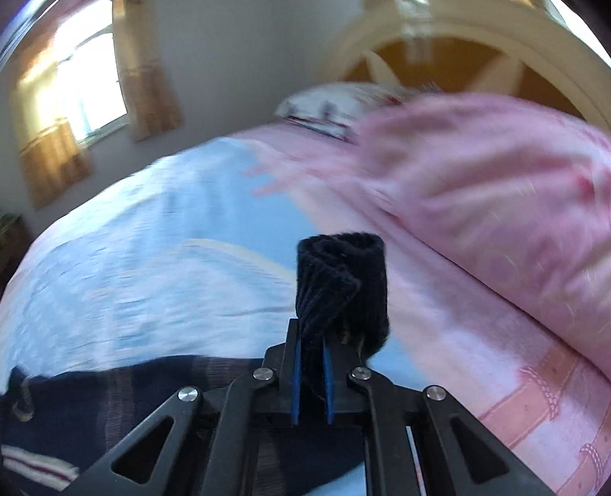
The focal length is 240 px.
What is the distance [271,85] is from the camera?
5.149ft

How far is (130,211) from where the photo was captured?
50.9 cm

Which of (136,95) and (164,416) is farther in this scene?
(136,95)

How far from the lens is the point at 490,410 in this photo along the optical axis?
0.117 metres

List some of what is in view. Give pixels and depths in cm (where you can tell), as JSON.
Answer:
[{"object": "headboard", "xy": [464, 41]}, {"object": "pink duvet", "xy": [504, 212], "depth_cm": 16.2}, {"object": "bed sheet", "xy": [146, 259], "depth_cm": 33.7}, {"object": "patterned pillow", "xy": [337, 105], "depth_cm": 58.7}, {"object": "sweater", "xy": [68, 418]}]

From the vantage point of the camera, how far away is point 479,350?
161 mm

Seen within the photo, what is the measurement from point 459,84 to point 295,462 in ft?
2.738

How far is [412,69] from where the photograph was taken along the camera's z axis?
589mm

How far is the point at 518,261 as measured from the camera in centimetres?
15.0

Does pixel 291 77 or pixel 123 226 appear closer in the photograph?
pixel 123 226

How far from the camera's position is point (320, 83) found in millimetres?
1163

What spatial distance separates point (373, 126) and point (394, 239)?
5.80 inches

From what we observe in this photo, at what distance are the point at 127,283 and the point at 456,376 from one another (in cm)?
42.8

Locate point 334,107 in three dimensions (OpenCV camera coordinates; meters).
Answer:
(0.079, -0.391, 0.596)

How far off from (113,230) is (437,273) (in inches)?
25.32

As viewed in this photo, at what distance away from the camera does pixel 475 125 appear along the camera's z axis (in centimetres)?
19.8

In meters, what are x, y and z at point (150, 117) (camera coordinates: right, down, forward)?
(-1.090, -0.940, 1.284)

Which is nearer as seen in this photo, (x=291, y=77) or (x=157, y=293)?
(x=157, y=293)
